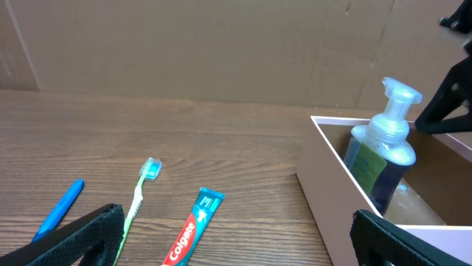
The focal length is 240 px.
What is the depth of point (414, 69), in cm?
59.4
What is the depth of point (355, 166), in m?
0.301
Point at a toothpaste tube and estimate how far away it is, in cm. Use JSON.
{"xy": [210, 198], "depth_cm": 31.5}
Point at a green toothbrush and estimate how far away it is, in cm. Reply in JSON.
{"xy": [151, 167], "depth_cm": 35.8}
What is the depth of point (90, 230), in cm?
7.4
